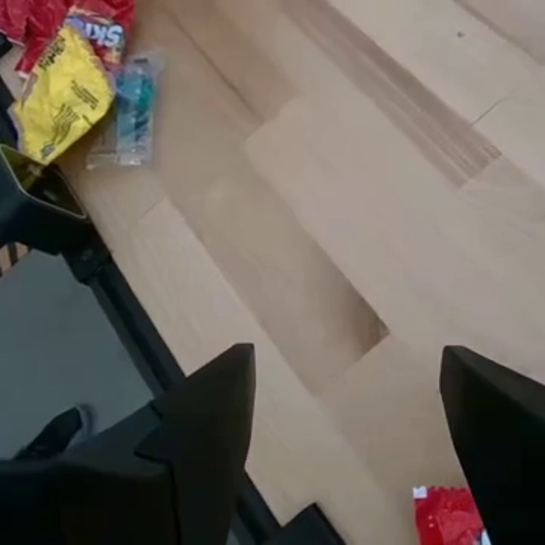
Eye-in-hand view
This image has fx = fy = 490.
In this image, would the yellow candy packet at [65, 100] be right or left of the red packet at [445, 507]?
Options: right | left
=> left
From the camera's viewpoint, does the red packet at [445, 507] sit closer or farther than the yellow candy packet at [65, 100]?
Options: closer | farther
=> closer
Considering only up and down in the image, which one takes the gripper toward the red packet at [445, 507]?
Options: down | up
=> down
